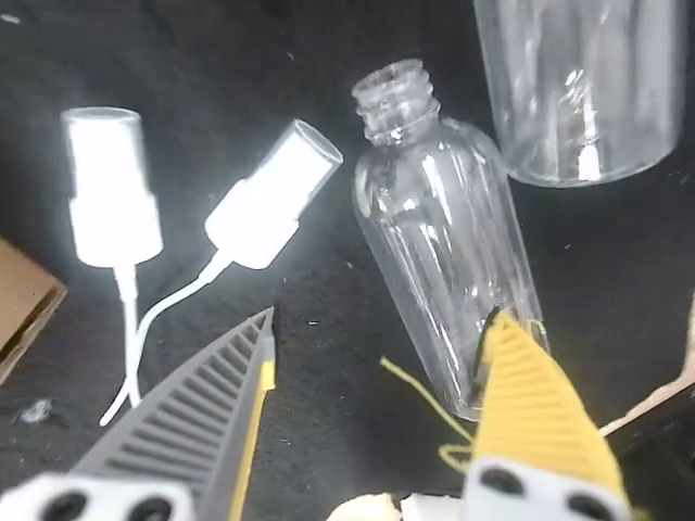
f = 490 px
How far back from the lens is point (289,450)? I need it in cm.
22
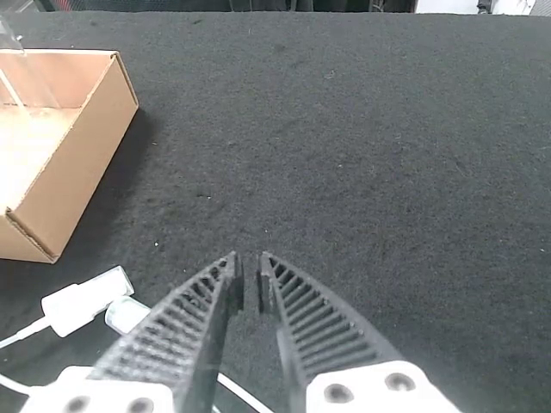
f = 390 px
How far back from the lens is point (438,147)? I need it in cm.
26
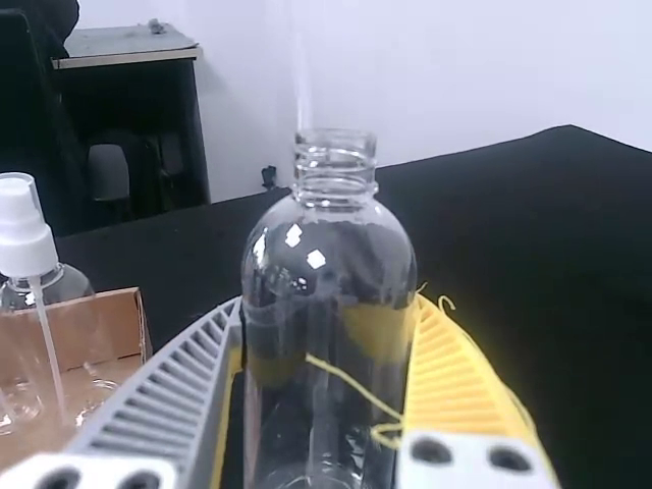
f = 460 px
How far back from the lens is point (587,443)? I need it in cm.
26
